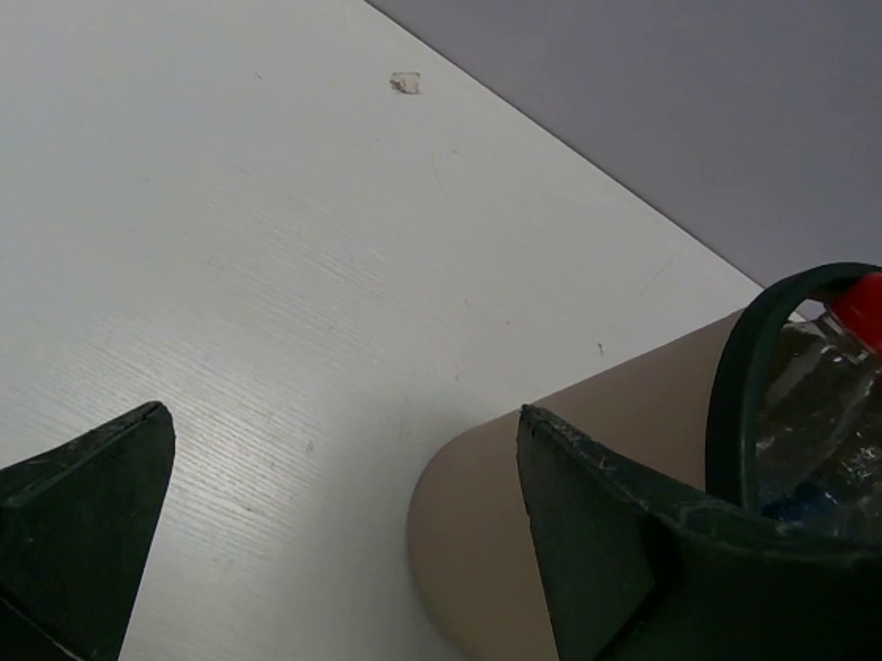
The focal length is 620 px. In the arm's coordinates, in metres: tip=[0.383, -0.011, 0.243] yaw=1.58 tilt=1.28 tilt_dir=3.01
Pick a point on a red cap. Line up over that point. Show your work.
Red cap: at (855, 308)
Where the gripper would land: (186, 508)
Offset right in the image ≈ 0.188 m
Offset up in the image ≈ 0.054 m
Image right, in the arm's axes = (cos(yaw), sin(yaw)) = (cos(1.58), sin(1.58)) = (-0.009, 1.000)
Image up, in the arm's axes = (-sin(yaw), cos(yaw)) = (-1.000, -0.009)
Move = offset right * image right + offset up * image up = 0.188 * (-0.009, 1.000) + 0.054 * (-1.000, -0.009) = (-0.056, 0.188) m
Target = tip + move = (0.383, -0.011) + (-0.056, 0.188) = (0.327, 0.177) m
Length of the move = sqrt((-0.056)^2 + 0.188^2) = 0.196 m
Lined up to begin with (within 0.02 m)? 0.196 >= 0.02, so no
